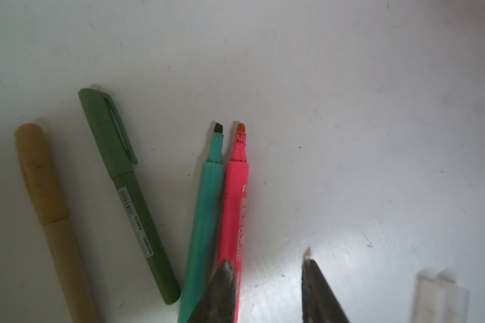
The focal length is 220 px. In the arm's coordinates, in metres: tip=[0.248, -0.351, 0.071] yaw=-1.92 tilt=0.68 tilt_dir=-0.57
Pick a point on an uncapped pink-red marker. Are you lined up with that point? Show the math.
Uncapped pink-red marker: pixel (236, 210)
Going straight down, the gripper lands at: (254, 242)
Offset right in the image ≈ -0.014 m
Offset up in the image ≈ 0.020 m
Image right, in the arm's axes = (cos(yaw), sin(yaw)) = (cos(-1.92), sin(-1.92)) = (-0.342, -0.940)
Image up, in the arm's axes = (-sin(yaw), cos(yaw)) = (0.940, -0.342)
Move = offset right · image right + offset up · image up = -0.014 · (-0.342, -0.940) + 0.020 · (0.940, -0.342) = (0.024, 0.006) m
Target = tip + move = (0.248, -0.351) + (0.024, 0.006) = (0.272, -0.345) m
Distance to move = √(0.024² + 0.006²) = 0.025 m
Lined up (within 0.02 m)? 0.025 ≥ 0.02, so no
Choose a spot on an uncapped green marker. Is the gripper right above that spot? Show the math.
Uncapped green marker: pixel (203, 224)
Going straight down, the gripper lands at: (254, 242)
Offset right in the image ≈ -0.034 m
Offset up in the image ≈ 0.013 m
Image right, in the arm's axes = (cos(yaw), sin(yaw)) = (cos(-1.92), sin(-1.92)) = (-0.342, -0.940)
Image up, in the arm's axes = (-sin(yaw), cos(yaw)) = (0.940, -0.342)
Move = offset right · image right + offset up · image up = -0.034 · (-0.342, -0.940) + 0.013 · (0.940, -0.342) = (0.024, 0.028) m
Target = tip + move = (0.248, -0.351) + (0.024, 0.028) = (0.272, -0.323) m
Distance to move = √(0.024² + 0.028²) = 0.037 m
Lined up (within 0.02 m)? 0.037 ≥ 0.02, so no
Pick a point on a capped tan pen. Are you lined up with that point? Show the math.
Capped tan pen: pixel (47, 217)
Going straight down, the gripper lands at: (254, 242)
Offset right in the image ≈ -0.123 m
Offset up in the image ≈ 0.018 m
Image right, in the arm's axes = (cos(yaw), sin(yaw)) = (cos(-1.92), sin(-1.92)) = (-0.342, -0.940)
Image up, in the arm's axes = (-sin(yaw), cos(yaw)) = (0.940, -0.342)
Move = offset right · image right + offset up · image up = -0.123 · (-0.342, -0.940) + 0.018 · (0.940, -0.342) = (0.059, 0.109) m
Target = tip + move = (0.248, -0.351) + (0.059, 0.109) = (0.307, -0.242) m
Distance to move = √(0.059² + 0.109²) = 0.124 m
Lined up (within 0.02 m)? 0.124 ≥ 0.02, so no
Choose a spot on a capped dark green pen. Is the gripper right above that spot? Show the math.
Capped dark green pen: pixel (125, 190)
Going straight down, the gripper lands at: (254, 242)
Offset right in the image ≈ -0.081 m
Offset up in the image ≈ 0.032 m
Image right, in the arm's axes = (cos(yaw), sin(yaw)) = (cos(-1.92), sin(-1.92)) = (-0.342, -0.940)
Image up, in the arm's axes = (-sin(yaw), cos(yaw)) = (0.940, -0.342)
Move = offset right · image right + offset up · image up = -0.081 · (-0.342, -0.940) + 0.032 · (0.940, -0.342) = (0.058, 0.065) m
Target = tip + move = (0.248, -0.351) + (0.058, 0.065) = (0.306, -0.286) m
Distance to move = √(0.058² + 0.065²) = 0.087 m
Lined up (within 0.02 m)? 0.087 ≥ 0.02, so no
